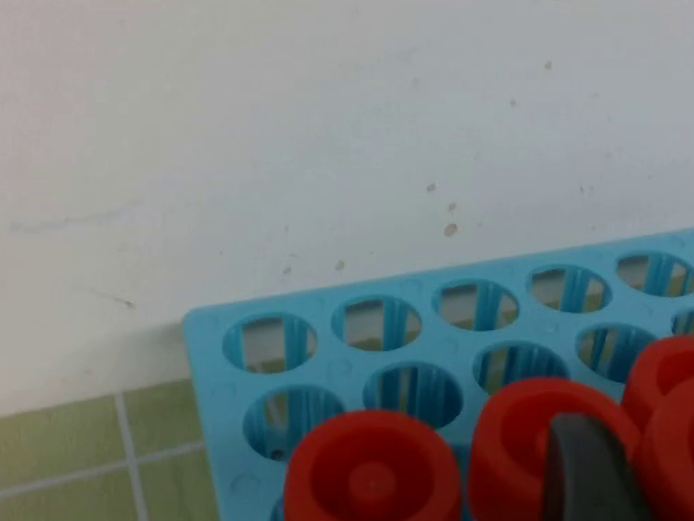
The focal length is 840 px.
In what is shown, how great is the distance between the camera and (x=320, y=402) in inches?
9.59

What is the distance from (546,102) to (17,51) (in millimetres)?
172

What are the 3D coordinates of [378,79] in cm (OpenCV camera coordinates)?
(1.0, -5.9, 27.5)

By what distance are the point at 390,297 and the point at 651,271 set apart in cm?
9.6

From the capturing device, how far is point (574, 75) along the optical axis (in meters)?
0.292

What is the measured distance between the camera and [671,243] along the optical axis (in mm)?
298

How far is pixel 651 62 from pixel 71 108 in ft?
0.644

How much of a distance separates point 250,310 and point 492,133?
106 mm

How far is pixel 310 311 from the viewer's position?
275 millimetres

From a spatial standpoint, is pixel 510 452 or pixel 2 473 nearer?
pixel 510 452

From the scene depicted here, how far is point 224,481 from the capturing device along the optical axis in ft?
0.703

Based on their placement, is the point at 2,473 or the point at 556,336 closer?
the point at 556,336

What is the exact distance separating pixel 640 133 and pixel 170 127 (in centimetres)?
17.2

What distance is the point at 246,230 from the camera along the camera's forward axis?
0.296 m

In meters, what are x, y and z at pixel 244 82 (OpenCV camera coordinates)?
(-0.032, -0.056, 0.265)

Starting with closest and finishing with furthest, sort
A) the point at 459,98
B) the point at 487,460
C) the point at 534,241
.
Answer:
the point at 487,460, the point at 459,98, the point at 534,241

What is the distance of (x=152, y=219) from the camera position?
28.5 centimetres

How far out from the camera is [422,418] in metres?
0.252

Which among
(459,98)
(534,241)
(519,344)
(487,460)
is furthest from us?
(534,241)

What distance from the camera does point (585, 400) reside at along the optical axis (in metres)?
0.157

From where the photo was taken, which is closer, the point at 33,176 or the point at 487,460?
the point at 487,460

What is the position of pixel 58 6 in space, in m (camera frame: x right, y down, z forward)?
(-0.079, -0.070, 0.237)

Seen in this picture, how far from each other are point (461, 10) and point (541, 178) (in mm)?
77
